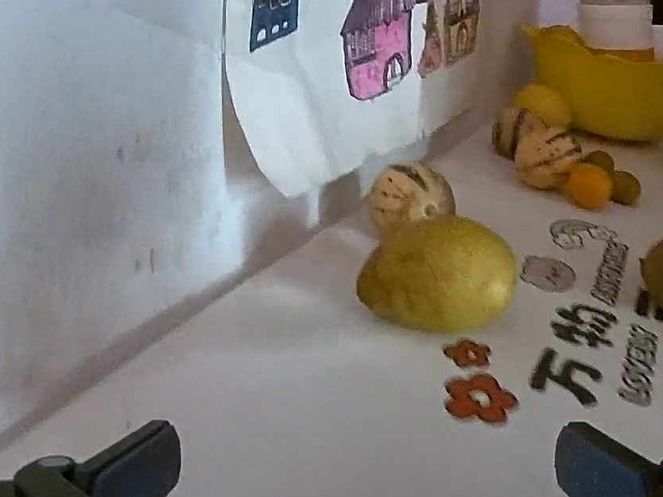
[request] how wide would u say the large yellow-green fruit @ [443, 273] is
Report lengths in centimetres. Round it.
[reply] ~7 centimetres
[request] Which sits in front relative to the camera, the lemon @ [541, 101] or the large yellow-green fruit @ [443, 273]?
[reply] the large yellow-green fruit
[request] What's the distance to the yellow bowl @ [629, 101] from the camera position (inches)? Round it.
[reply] ~21 inches
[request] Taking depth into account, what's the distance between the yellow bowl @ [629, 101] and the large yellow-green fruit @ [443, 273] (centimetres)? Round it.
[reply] ~40 centimetres
